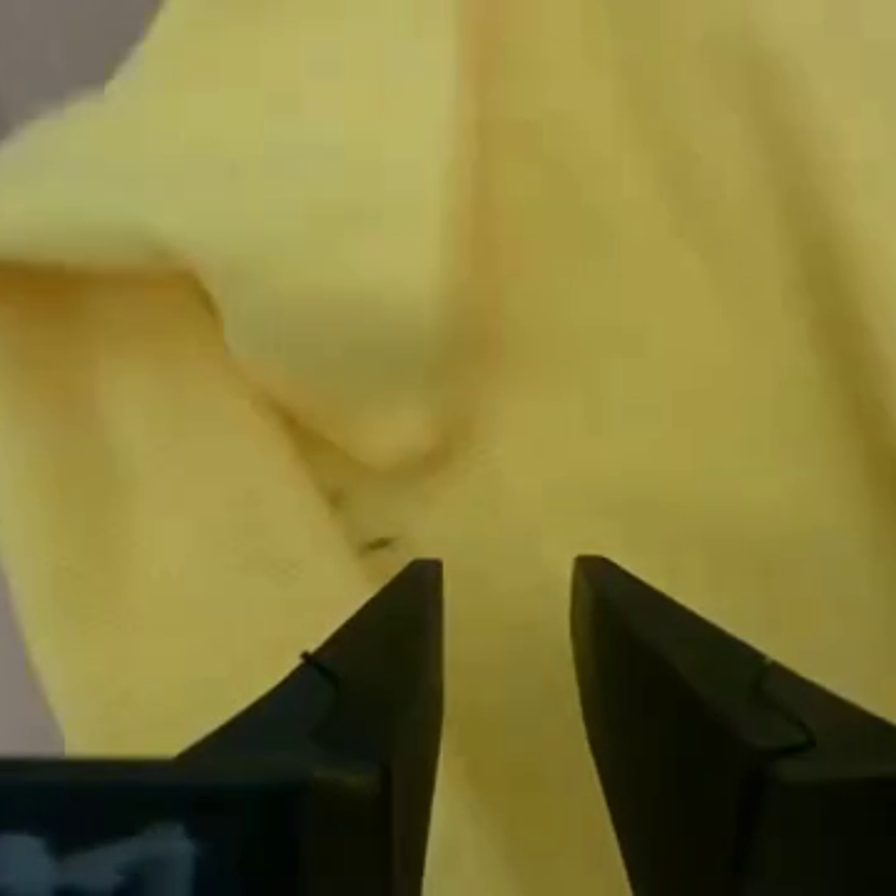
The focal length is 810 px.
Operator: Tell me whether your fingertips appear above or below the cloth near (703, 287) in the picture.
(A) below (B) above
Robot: (A) below
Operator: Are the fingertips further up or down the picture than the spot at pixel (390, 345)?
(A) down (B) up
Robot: (A) down
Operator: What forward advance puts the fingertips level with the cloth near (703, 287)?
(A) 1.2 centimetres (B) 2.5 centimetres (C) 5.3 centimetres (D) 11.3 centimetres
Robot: (C) 5.3 centimetres
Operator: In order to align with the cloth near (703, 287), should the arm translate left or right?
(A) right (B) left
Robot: (A) right
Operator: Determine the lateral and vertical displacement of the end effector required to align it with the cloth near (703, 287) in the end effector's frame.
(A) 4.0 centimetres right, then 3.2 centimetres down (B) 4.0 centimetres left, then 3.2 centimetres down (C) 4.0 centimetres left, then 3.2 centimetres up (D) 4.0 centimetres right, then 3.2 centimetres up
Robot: (D) 4.0 centimetres right, then 3.2 centimetres up
